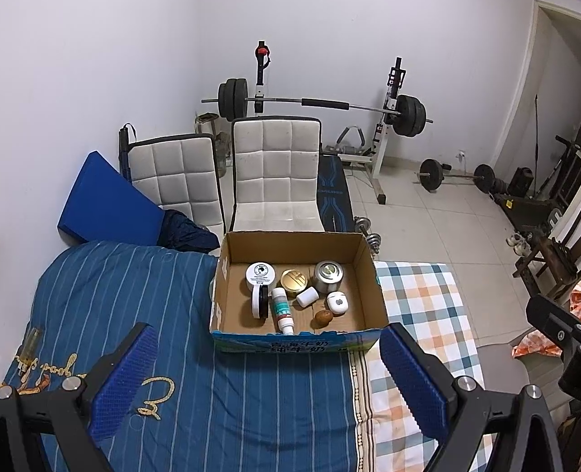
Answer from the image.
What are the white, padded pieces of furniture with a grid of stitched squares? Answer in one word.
Chairs

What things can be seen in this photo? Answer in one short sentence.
There are robot grippers, an open box of small items, striped and checked cloths, white chairs, and barbells.

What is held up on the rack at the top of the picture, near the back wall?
A barbell with weights

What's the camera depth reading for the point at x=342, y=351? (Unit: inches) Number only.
21.4

